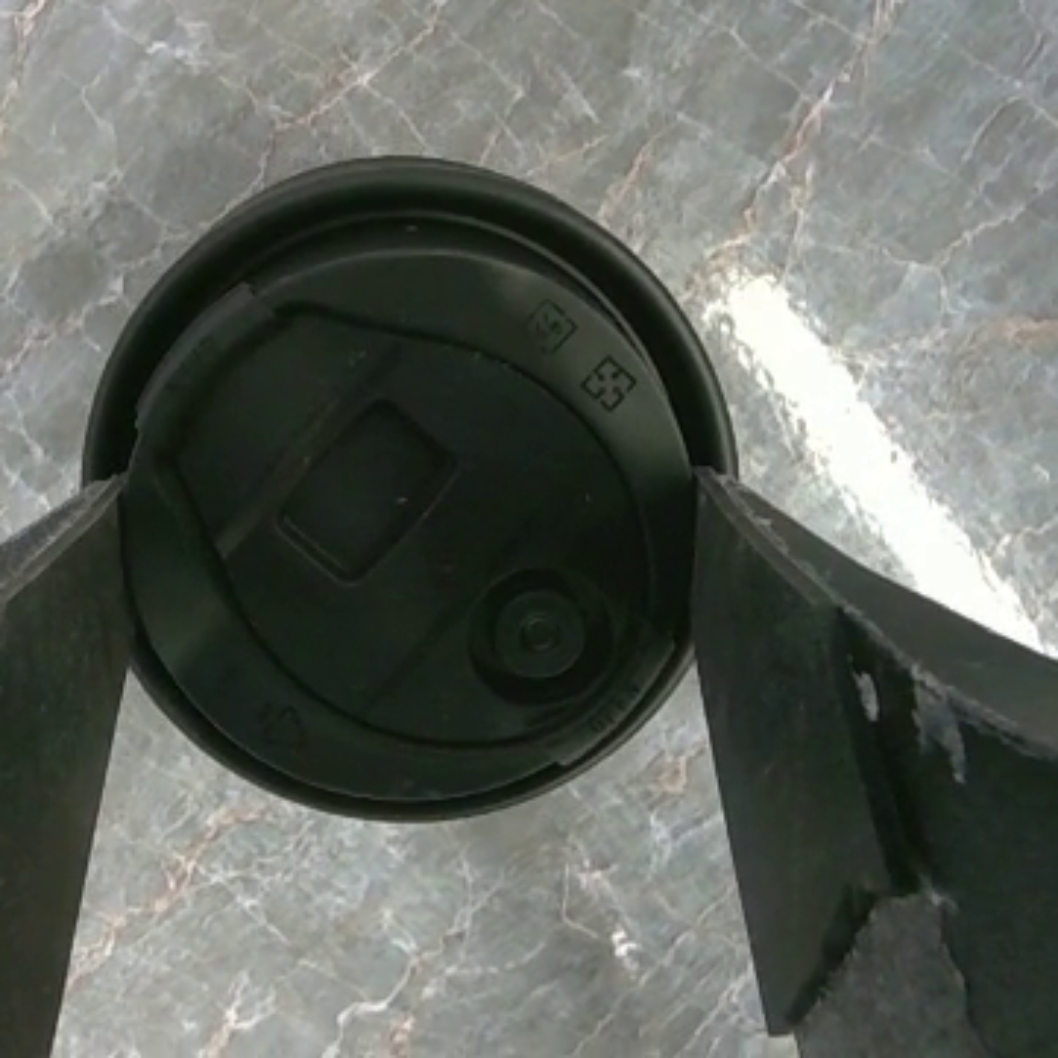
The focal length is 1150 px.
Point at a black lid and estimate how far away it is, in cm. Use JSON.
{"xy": [405, 414], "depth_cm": 14.4}
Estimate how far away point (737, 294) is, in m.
0.246
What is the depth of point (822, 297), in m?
0.246
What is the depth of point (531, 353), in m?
0.143
